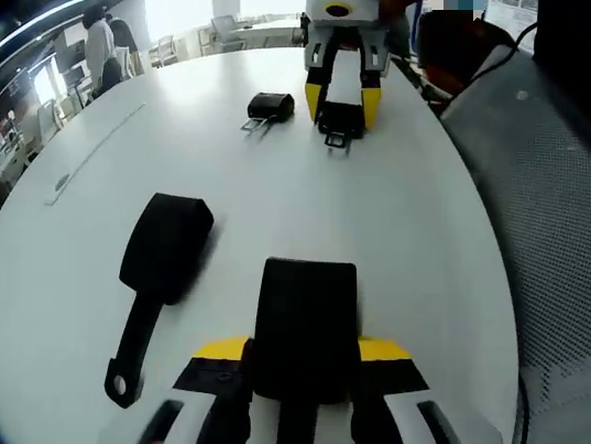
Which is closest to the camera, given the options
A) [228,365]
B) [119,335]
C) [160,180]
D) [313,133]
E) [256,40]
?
[228,365]

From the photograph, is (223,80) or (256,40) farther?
(256,40)

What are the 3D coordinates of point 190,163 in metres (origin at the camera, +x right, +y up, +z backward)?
(-0.111, 0.062, -0.225)

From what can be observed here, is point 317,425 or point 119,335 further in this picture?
point 119,335

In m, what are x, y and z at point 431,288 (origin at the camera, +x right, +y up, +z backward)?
(0.095, -0.046, -0.138)

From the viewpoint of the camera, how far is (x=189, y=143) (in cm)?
25.2

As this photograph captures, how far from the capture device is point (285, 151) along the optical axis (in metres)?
0.229

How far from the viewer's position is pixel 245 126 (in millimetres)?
265

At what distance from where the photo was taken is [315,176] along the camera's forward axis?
0.205 meters

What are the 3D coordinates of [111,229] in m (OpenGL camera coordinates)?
(-0.179, -0.007, -0.176)

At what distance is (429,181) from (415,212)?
0.051 meters

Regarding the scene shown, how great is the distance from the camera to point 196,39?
2.971 meters

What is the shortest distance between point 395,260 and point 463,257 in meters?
0.064

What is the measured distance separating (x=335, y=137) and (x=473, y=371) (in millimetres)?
251

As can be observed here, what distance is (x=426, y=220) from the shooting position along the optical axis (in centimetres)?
17.3

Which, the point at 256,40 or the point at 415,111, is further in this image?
the point at 256,40

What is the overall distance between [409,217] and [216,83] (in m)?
0.441

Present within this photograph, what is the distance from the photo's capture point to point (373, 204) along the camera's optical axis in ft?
0.602

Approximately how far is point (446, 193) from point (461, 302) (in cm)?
10.9

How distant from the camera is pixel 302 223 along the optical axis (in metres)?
0.174

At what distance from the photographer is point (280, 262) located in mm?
118

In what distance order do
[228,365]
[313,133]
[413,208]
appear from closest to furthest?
[228,365]
[413,208]
[313,133]

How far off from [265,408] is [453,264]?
162 mm
